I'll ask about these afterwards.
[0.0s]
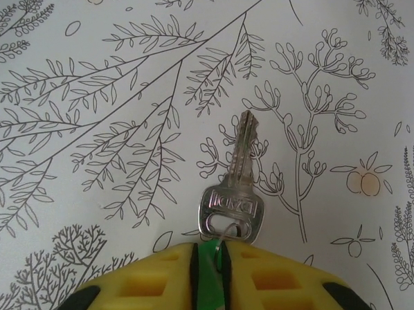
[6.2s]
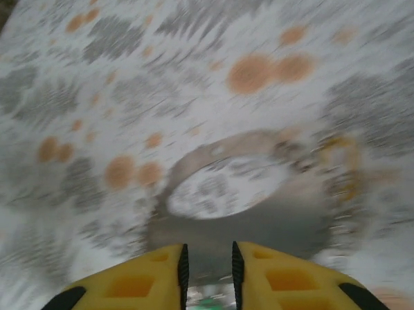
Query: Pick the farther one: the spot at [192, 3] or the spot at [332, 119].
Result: the spot at [192, 3]
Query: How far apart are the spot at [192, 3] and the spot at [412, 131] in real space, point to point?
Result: around 28cm
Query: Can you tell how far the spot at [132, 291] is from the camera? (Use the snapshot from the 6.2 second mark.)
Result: around 7cm
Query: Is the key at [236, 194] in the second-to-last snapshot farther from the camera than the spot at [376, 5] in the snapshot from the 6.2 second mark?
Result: nope
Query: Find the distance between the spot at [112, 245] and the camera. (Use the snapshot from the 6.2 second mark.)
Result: around 27cm
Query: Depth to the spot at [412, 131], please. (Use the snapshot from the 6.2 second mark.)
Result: around 19cm
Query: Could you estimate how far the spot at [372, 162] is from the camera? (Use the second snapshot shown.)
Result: around 19cm
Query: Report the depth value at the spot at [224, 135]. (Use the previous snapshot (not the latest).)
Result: around 11cm
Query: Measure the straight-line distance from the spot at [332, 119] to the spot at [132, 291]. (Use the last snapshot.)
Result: around 20cm
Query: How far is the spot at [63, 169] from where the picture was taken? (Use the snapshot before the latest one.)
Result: around 10cm
